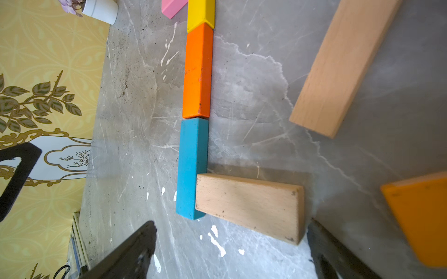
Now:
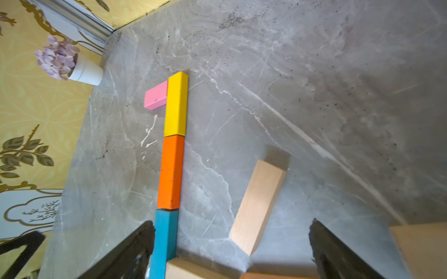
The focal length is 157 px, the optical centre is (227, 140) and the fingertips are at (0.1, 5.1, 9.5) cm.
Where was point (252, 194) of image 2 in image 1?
[335, 43]
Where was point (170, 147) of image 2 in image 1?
[195, 42]
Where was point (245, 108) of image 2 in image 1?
out of view
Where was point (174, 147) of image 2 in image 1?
[200, 40]
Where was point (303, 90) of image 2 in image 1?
out of view
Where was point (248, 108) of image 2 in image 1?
out of view
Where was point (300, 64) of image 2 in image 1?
out of view
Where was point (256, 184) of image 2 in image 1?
[344, 25]
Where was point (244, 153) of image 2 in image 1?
[309, 9]
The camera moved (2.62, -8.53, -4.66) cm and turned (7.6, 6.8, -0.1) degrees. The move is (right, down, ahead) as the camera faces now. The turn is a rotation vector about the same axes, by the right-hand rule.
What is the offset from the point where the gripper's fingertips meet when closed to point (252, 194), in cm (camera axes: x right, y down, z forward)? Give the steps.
Match in image 1: (335, 43)
Lens distortion: small
Corrected for the turn = (335, 43) rotated by (-7.6, -6.8, 0.1) degrees = (304, 75)
Parallax in y = 75 - 194 = -119 px
Pixels from centre = 75 - 140 = -65 px
Depth = (focal length × move down - pixels from centre × move ahead) / parallax = (157 × (-8.53) - (-65) × (-4.66)) / (-119) = (-1339.21 - 302.9) / (-119) = -1642.11 / (-119) = 13.8 cm
Right of the camera ≈ 2.2 cm
Down from the camera ≈ 4.4 cm
Offset = (right, down, depth) - fingertips = (2.2, 4.4, 13.8) - (0.1, 5.1, 9.5) = (2.1, -0.7, 4.3) cm
Would closing now pinch that exact spot? no
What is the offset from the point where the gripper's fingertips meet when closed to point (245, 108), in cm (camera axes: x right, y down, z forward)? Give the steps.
Match in image 1: out of view, so can't triangulate
Depth ≈ 18.5 cm
Right of the camera ≈ 2.1 cm
Down from the camera ≈ -3.5 cm
Offset = (right, down, depth) - fingertips = (2.1, -3.5, 18.5) - (0.1, 5.1, 9.5) = (2.0, -8.6, 9.0) cm
Would closing now pinch that exact spot? no
